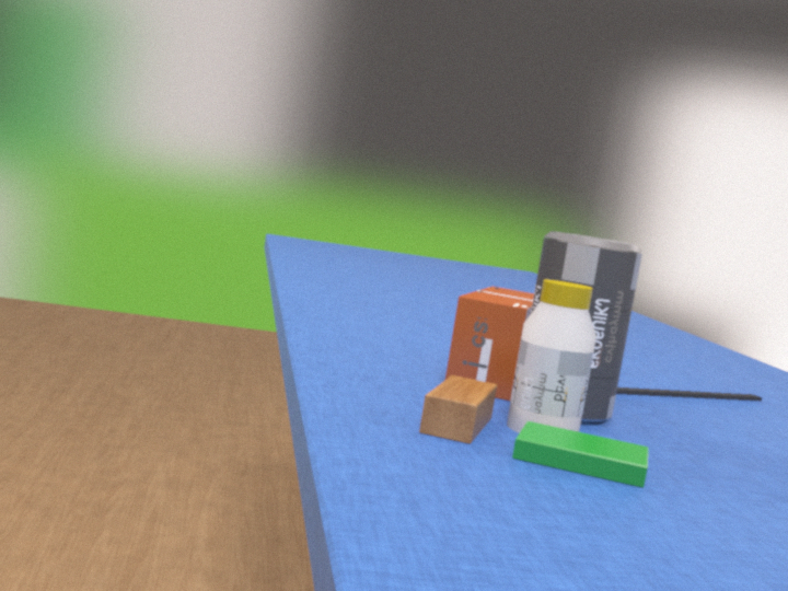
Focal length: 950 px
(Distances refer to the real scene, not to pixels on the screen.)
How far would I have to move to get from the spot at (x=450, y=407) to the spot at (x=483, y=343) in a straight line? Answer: Around 14.0 centimetres.
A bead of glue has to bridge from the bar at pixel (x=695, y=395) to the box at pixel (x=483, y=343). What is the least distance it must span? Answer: Around 4.0 centimetres.
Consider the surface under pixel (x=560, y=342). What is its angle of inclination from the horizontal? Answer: Around 90 degrees.
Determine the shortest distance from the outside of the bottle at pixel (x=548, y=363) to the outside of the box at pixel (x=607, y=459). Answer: Around 1.2 centimetres.
